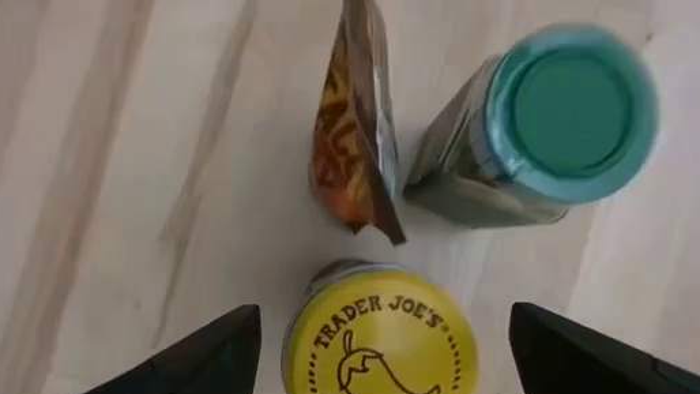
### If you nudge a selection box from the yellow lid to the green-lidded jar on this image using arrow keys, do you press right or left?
Right.

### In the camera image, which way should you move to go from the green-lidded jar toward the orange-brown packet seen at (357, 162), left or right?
Left.

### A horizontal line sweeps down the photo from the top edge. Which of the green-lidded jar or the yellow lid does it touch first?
The green-lidded jar.

